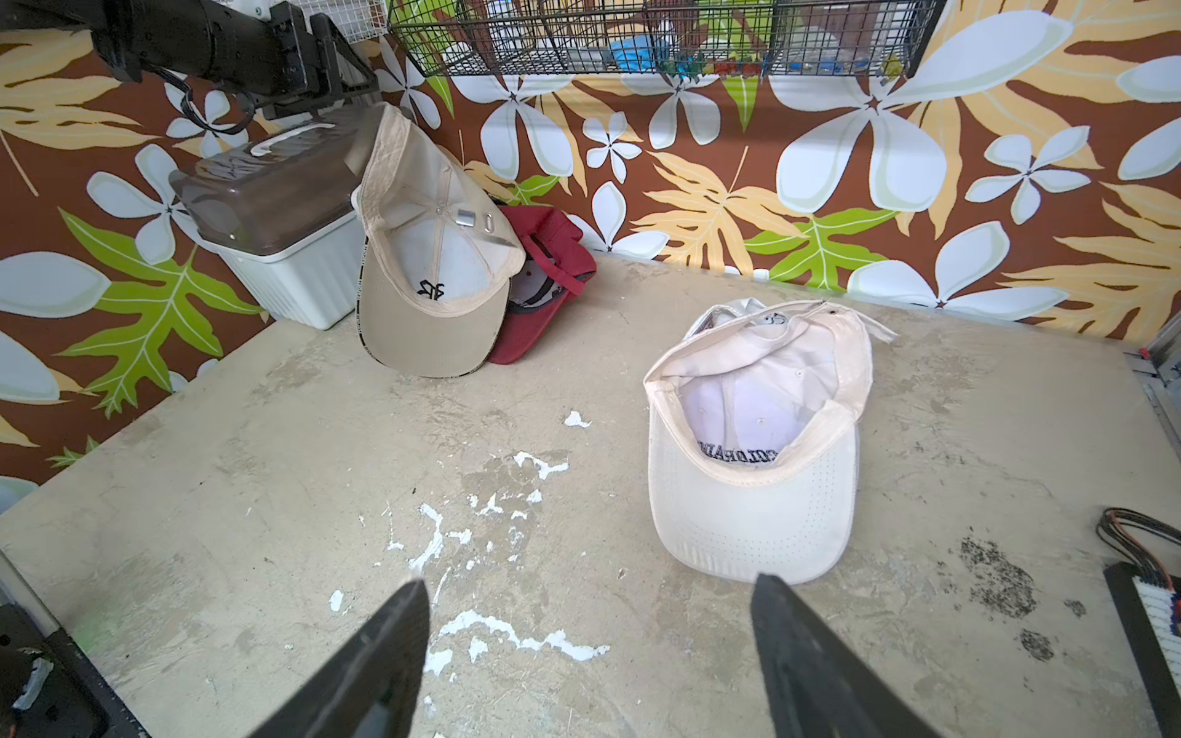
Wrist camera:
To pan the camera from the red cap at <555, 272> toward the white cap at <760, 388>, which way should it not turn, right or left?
Left.
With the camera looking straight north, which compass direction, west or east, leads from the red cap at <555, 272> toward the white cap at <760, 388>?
East.
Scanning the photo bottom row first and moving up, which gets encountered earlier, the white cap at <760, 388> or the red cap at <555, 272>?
The white cap.
